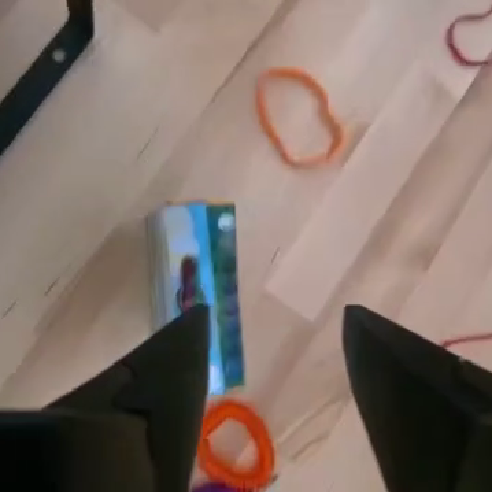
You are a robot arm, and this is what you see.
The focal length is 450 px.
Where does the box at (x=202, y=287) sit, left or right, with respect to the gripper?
Left.

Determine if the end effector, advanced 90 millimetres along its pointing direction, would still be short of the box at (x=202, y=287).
no

